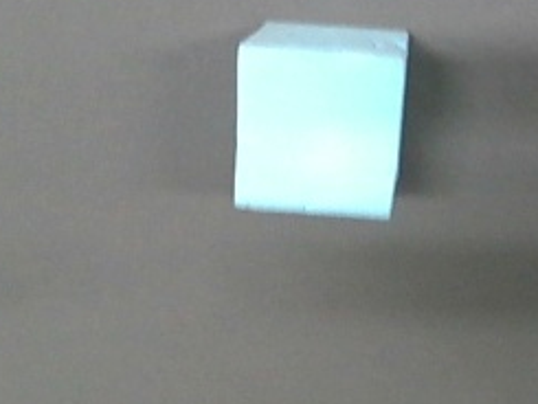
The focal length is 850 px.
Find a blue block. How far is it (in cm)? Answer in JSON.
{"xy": [321, 88], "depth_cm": 29.7}
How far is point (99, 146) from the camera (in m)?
0.371
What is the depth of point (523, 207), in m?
0.368
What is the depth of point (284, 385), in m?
0.404
